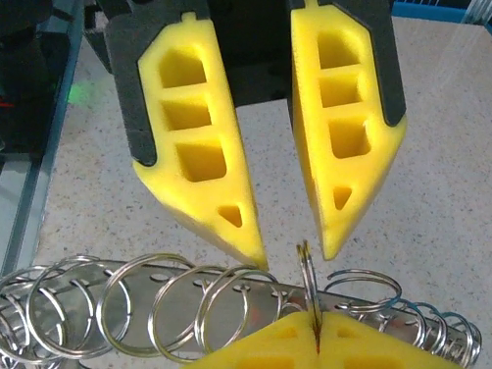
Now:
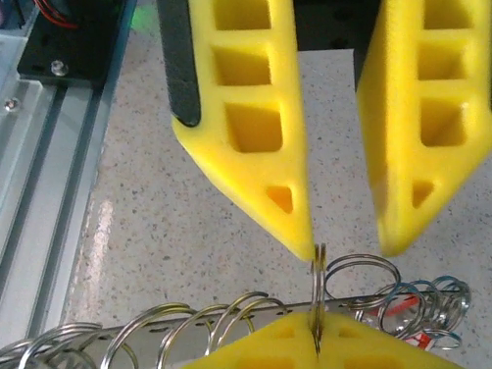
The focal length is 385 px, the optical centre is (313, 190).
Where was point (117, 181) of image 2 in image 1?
[60, 245]
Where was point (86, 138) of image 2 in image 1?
[26, 208]
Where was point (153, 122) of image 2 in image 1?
[95, 186]
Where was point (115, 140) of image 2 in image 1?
[56, 207]
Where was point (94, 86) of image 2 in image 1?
[33, 159]
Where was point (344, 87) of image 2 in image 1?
[276, 137]
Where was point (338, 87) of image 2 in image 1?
[271, 138]
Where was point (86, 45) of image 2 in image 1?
[23, 121]
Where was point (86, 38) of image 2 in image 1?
[23, 115]
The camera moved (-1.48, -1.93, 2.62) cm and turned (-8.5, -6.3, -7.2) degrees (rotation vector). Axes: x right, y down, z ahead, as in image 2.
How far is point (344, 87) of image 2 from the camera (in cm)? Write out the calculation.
In image 1: (276, 137)
Lens distortion: small
With the camera's turn undone = (276, 137) rotated by (8.5, 6.3, 7.2) degrees = (329, 76)
Disparity in x = 329 − 344 = -15 px
Pixels from centre = 329 − 313 = 16 px
Depth = (focal length × move right − pixels from centre × move ahead) ÷ disparity = (385 × (-1.48) − 16 × 2.62) ÷ (-15) = (-569.8 − 41.92) ÷ (-15) = -611.72 ÷ (-15) = 40.8 cm
